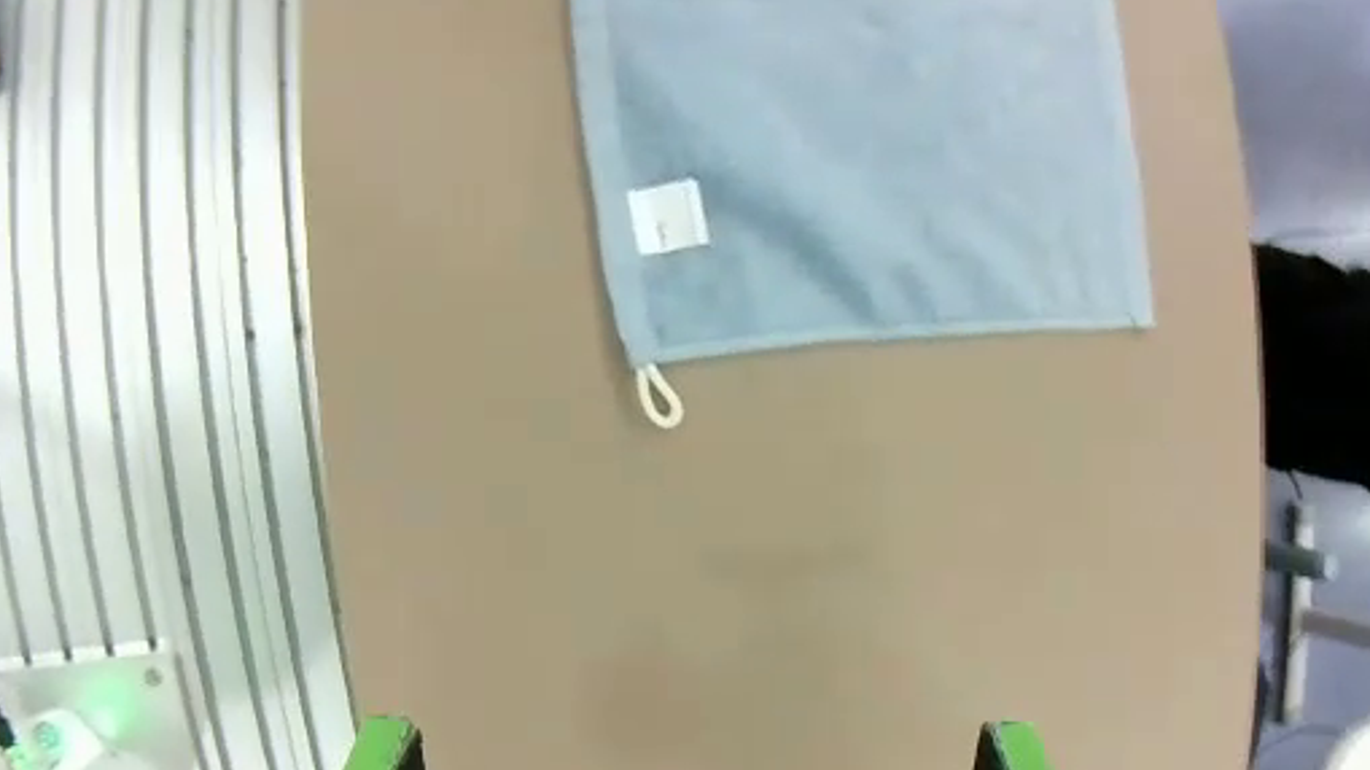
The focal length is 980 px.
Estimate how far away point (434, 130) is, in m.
0.422
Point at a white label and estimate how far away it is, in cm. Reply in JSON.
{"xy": [666, 211], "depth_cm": 46.0}
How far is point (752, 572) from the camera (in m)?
0.489
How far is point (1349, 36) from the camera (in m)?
1.883
